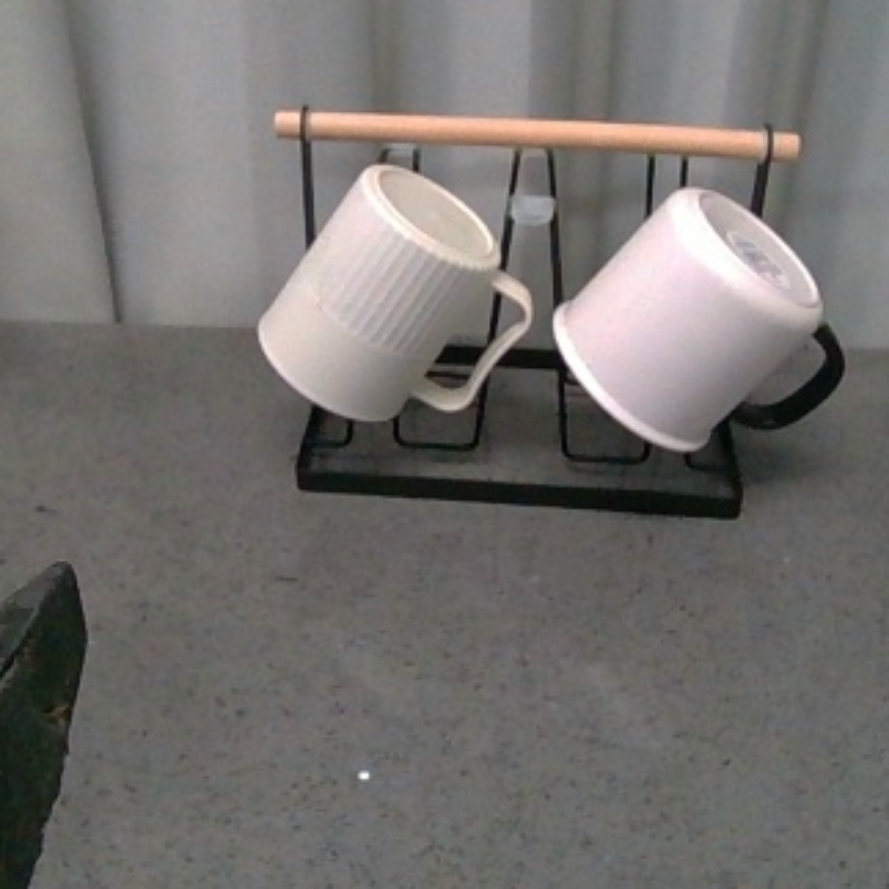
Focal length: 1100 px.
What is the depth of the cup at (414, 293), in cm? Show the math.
Actual size ~ 11.4 cm
Edges: (332, 412), (472, 210)
Apparent size = sqrt((472 - 332)**2 + (412 - 210)**2) = 246 px
Distance from the camera = focal length * actual size / apparent size = 1100 * 11.4 / 246 = 51.0 cm
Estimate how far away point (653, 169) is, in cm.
56.0
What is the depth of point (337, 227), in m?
0.49
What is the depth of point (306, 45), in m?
0.61
